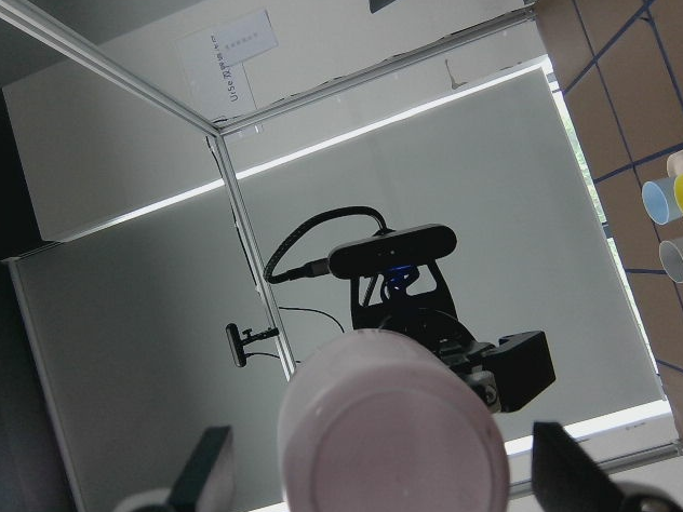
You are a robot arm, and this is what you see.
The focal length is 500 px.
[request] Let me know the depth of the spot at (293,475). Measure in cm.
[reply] approximately 16.0 centimeters
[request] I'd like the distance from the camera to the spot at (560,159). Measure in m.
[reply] approximately 2.258 meters
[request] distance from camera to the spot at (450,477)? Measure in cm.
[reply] approximately 15.9 centimeters
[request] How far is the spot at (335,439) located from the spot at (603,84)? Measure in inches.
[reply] approximately 45.1 inches
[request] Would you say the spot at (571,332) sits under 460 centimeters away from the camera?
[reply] yep
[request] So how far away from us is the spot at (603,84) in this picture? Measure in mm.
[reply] approximately 1064 millimeters
